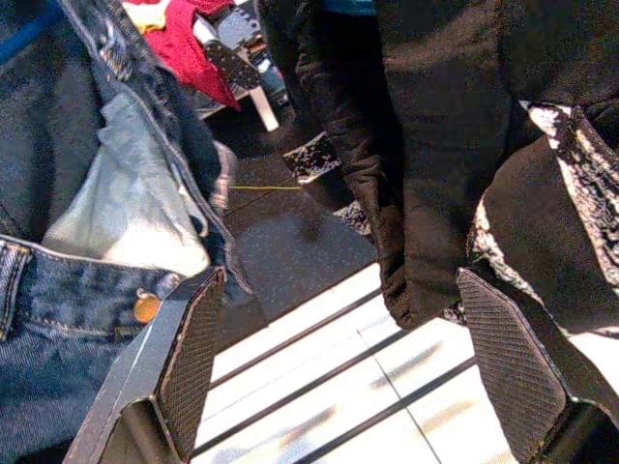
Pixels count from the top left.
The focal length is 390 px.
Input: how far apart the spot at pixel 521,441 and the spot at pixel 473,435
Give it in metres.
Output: approx 0.764m
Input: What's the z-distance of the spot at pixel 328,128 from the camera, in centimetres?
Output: It's 26.8cm away.
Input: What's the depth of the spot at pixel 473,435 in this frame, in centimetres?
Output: The spot at pixel 473,435 sits about 71.6cm away.
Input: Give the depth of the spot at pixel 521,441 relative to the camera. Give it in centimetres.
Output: Close to 8.2cm.
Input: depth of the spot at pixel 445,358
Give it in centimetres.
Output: About 80.7cm.
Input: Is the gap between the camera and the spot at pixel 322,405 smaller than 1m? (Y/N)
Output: Y
